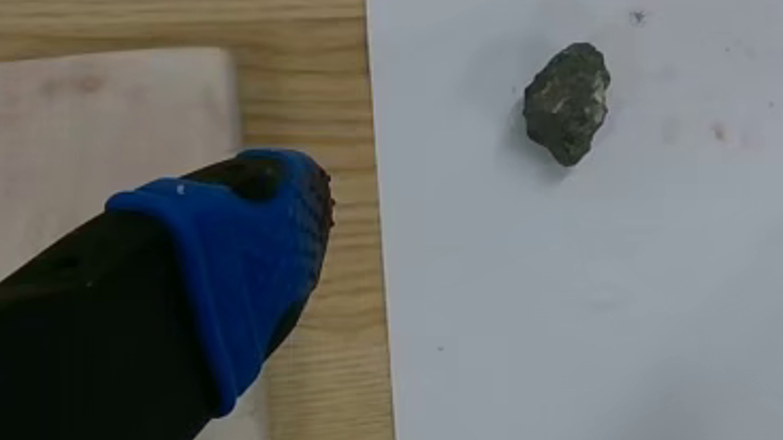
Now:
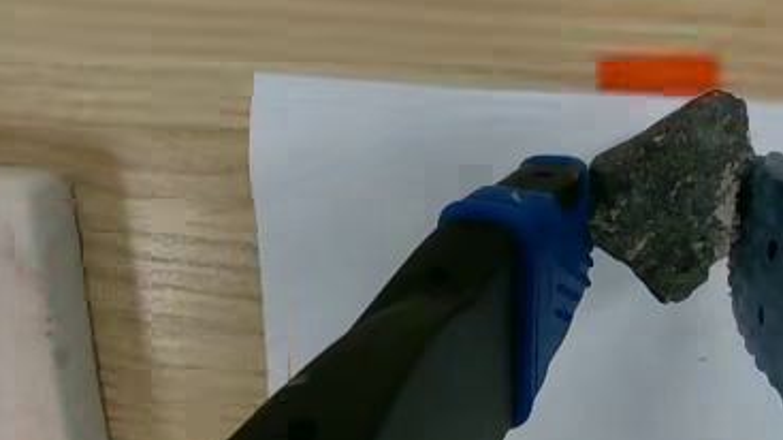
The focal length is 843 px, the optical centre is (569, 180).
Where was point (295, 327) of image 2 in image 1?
[406, 161]
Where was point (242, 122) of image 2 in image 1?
[361, 12]
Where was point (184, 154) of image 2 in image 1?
[321, 40]
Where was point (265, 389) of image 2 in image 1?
[383, 216]
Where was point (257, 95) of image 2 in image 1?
out of view
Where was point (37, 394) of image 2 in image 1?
hidden
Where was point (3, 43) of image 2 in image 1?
out of view
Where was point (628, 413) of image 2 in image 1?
[648, 194]
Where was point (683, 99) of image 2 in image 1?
out of view
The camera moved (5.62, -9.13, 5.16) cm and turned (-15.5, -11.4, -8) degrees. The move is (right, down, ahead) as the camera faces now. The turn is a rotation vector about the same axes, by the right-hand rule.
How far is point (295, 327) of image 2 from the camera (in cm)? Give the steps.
In image 1: (406, 161)
Lens distortion: small
Without the rotation = (406, 161) rotated by (15.5, 11.4, 8) degrees = (593, -84)
Disparity in y = -84 − 327 = -411 px
Pixels from centre = -84 − 180 = -264 px
Depth = (focal length × move down − pixels from centre × move ahead) ÷ disparity = (843 × (-9.13) − (-264) × 5.16) ÷ (-411) = (-7696.59 − (-1362.24)) ÷ (-411) = -6334.35 ÷ (-411) = 15.4 cm
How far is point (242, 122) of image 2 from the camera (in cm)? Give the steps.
In image 1: (361, 12)
Lens distortion: small
Without the rotation = (361, 12) rotated by (15.5, 11.4, 8) degrees = (565, -255)
Disparity in y = -255 − 122 = -377 px
Pixels from centre = -255 − 180 = -435 px
Depth = (focal length × move down − pixels from centre × move ahead) ÷ disparity = (843 × (-9.13) − (-435) × 5.16) ÷ (-377) = (-7696.59 − (-2244.6)) ÷ (-377) = -5451.99 ÷ (-377) = 14.5 cm
